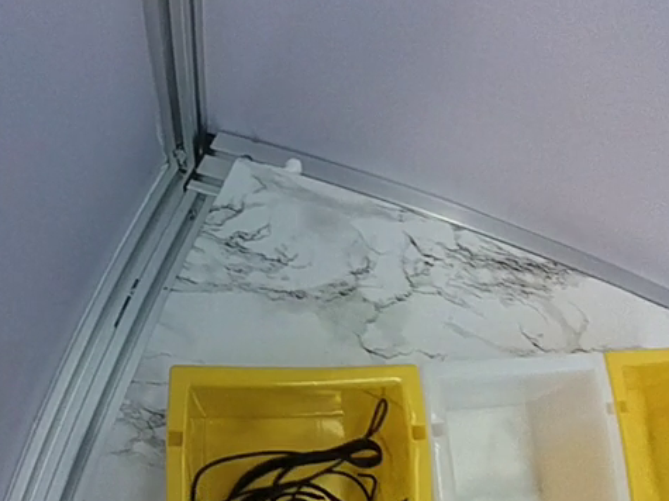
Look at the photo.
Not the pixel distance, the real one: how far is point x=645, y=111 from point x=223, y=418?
roughly 34.2 centimeters
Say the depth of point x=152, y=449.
roughly 25.5 centimeters
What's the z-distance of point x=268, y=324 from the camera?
roughly 30.9 centimeters
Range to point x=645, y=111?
roughly 27.0 centimeters
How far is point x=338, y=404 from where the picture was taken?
roughly 24.6 centimeters
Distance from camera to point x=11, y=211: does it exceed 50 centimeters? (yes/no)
no
